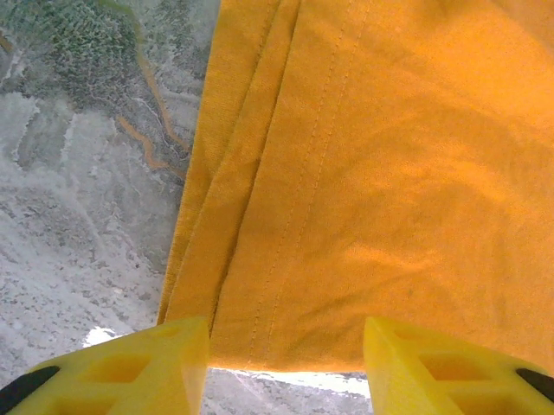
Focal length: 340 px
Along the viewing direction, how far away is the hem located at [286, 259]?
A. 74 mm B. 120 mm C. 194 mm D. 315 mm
B
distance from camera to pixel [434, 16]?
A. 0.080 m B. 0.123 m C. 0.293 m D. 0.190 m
B
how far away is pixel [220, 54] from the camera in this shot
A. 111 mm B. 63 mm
A
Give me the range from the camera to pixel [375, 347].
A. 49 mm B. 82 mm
B
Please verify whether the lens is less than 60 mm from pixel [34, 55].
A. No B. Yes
A
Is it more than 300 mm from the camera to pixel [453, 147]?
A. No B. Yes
A
